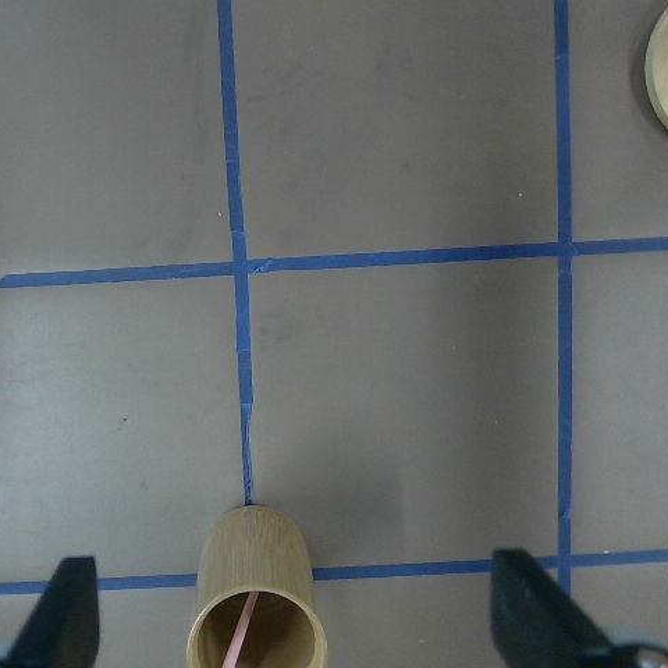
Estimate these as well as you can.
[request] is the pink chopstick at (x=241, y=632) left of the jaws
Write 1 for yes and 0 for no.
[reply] 1
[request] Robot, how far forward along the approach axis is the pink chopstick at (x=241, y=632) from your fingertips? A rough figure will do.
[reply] About 9 in
